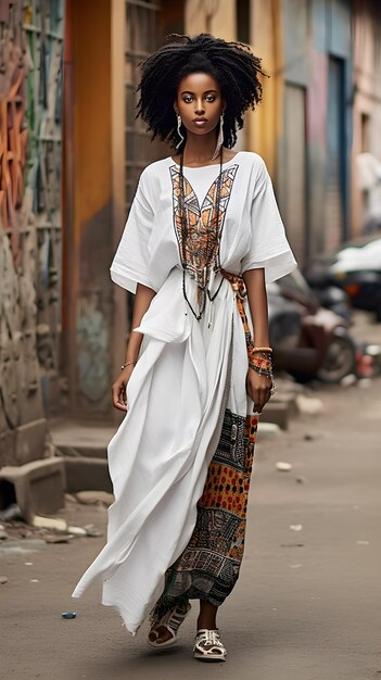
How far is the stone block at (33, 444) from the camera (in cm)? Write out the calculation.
Opposite edges: (43, 417), (16, 464)
True size ≈ 27.6 cm
Size in pixels = sqrt((43 - 16)^2 + (464 - 417)^2) = 54 px
Focal length ≈ 1620 px
Distance from the camera = focal length * true size / size in pixels = 1620 * 27.6 / 54 = 828.0 cm
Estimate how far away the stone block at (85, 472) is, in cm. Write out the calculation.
Opposite edges: (65, 475), (109, 475)
True size ≈ 24.5 cm
Size in pixels = 109 - 65 = 44 px
Distance from the camera = focal length * true size / size in pixels = 1620 * 24.5 / 44 = 902.0 cm
